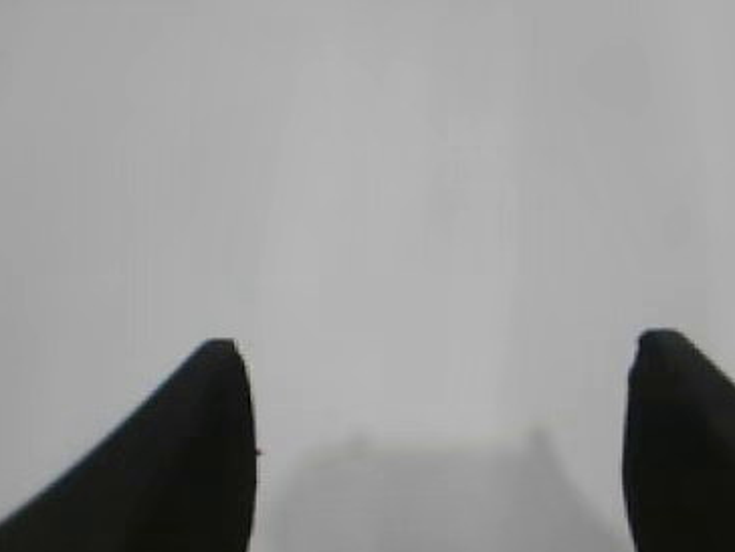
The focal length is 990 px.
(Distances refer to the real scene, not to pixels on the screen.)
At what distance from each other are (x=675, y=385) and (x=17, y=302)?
26.8cm

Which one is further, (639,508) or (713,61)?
(713,61)

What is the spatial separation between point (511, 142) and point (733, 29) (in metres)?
0.098

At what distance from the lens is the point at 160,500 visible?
0.090 m

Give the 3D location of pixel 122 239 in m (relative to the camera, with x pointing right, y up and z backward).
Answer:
(-0.080, 0.012, -0.336)

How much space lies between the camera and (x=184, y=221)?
337 millimetres

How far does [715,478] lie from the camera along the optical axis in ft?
0.288

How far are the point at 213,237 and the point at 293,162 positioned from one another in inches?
1.51

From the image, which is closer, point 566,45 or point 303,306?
point 303,306

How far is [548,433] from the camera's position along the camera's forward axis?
288mm

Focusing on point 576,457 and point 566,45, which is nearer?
point 576,457

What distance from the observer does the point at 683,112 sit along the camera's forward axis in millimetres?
338

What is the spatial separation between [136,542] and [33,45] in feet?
1.105

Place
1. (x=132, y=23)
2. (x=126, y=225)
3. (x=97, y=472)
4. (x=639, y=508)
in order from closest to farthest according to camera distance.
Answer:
(x=97, y=472)
(x=639, y=508)
(x=126, y=225)
(x=132, y=23)

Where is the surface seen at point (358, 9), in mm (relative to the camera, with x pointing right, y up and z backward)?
(-4, 103, -378)

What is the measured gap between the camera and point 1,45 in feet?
1.264

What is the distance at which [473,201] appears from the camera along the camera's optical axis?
32.9cm

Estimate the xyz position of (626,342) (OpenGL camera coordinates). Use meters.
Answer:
(0.079, -0.020, -0.298)

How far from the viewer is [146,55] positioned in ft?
1.233

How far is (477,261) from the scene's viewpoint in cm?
31.7

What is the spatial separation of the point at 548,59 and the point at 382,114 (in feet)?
0.213

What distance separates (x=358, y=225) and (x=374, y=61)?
0.235 feet

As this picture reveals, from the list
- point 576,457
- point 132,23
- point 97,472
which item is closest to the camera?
point 97,472
